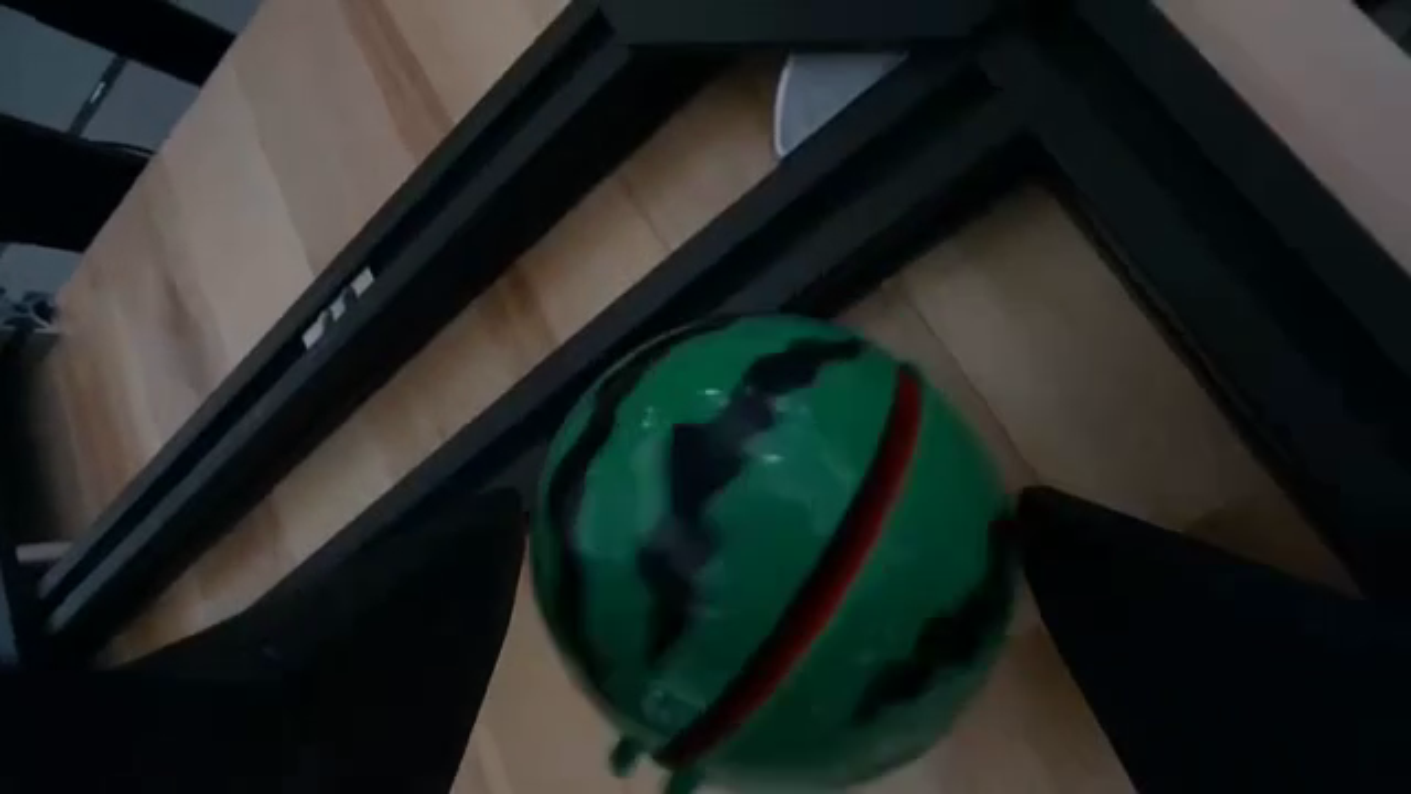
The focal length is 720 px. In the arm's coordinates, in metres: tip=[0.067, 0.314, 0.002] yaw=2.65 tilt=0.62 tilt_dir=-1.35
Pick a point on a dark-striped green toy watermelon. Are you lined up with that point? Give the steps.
Dark-striped green toy watermelon: pixel (777, 572)
Where the gripper would land if it went straight down: (776, 529)
Error right in the picture ≈ 0.010 m
Error up in the picture ≈ -0.004 m
Picture right, in the arm's axes = (cos(yaw), sin(yaw)) = (cos(2.65), sin(2.65)) = (-0.882, 0.472)
Picture up, in the arm's axes = (-sin(yaw), cos(yaw)) = (-0.472, -0.882)
Move = error right × picture right + error up × picture up = 0.010 × (-0.882, 0.472) + (-0.004) × (-0.472, -0.882) = (-0.007, 0.008) m
New position = tip + move = (0.067, 0.314) + (-0.007, 0.008) = (0.060, 0.322) m
Distance to move = √((-0.007)² + 0.008²) = 0.011 m
Lined up (within 0.02 m)? 0.011 < 0.02, so yes
